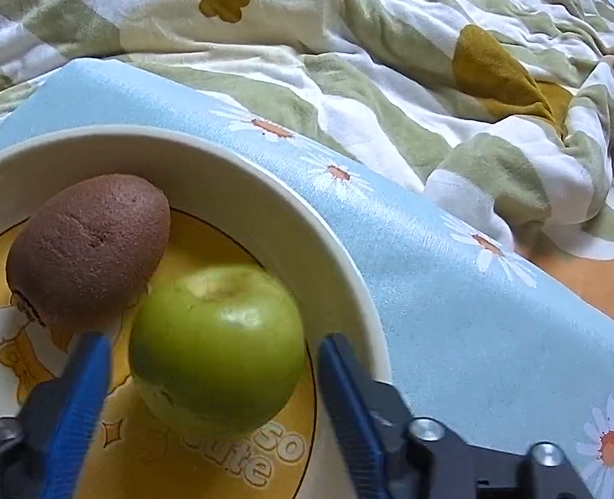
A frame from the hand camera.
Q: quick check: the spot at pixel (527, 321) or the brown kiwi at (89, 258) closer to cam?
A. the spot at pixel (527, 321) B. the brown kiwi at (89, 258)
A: B
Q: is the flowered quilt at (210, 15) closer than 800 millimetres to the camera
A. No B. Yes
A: B
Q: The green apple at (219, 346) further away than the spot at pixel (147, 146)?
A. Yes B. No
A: B
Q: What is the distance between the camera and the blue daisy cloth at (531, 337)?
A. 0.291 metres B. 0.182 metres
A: B
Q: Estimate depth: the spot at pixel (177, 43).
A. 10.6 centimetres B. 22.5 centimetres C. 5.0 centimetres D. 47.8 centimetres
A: D
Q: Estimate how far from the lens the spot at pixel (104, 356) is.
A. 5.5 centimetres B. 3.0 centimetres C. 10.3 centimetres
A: C
